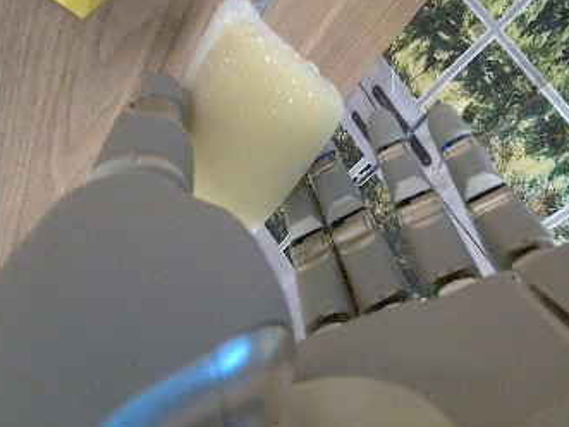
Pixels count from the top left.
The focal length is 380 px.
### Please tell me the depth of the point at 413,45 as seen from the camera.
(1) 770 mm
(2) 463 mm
(2)

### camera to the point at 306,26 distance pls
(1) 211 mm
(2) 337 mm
(2)

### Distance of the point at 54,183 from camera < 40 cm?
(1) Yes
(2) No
(1)

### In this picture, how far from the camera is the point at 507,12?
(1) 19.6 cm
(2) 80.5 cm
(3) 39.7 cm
(3)

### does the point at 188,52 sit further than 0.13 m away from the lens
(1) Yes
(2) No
(1)

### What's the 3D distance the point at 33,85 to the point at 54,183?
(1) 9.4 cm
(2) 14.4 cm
(1)

